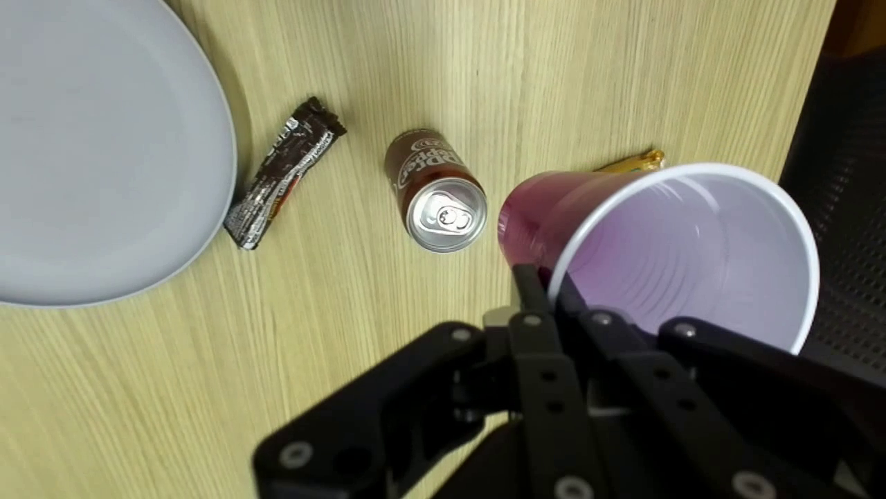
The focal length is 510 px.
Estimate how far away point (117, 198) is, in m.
0.374
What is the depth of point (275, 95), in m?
0.368
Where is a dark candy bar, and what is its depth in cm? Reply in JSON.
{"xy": [284, 175], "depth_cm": 38.2}
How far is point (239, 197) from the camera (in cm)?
39.9
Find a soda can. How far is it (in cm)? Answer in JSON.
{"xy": [436, 190], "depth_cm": 31.5}
